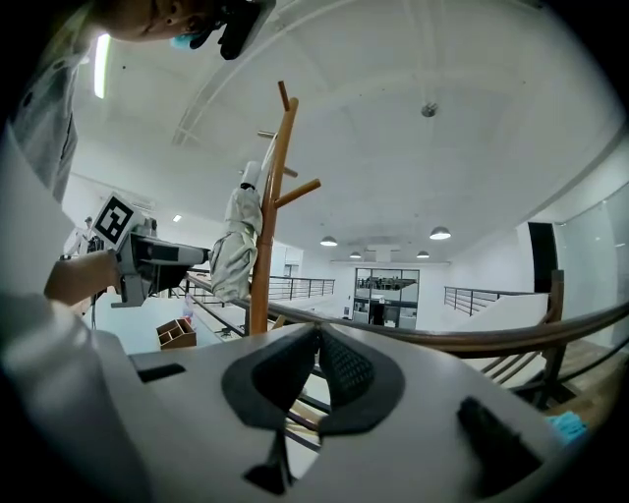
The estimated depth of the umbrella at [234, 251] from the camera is 22 centimetres.
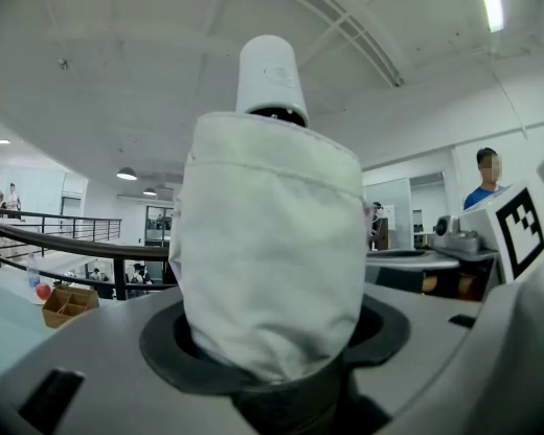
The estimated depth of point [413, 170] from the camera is 297 centimetres.
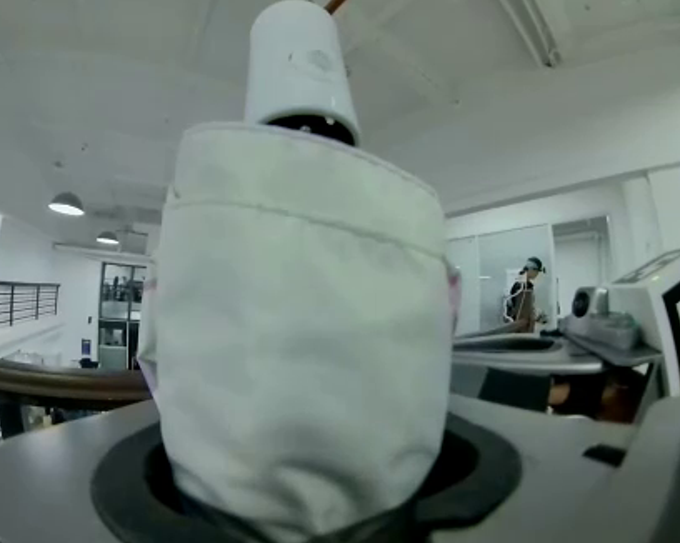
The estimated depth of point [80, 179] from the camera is 308 centimetres.
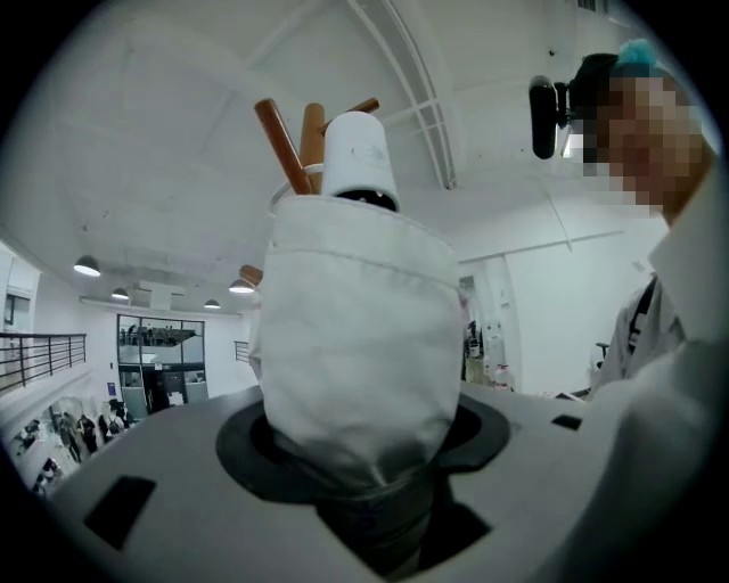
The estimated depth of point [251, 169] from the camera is 195 centimetres.
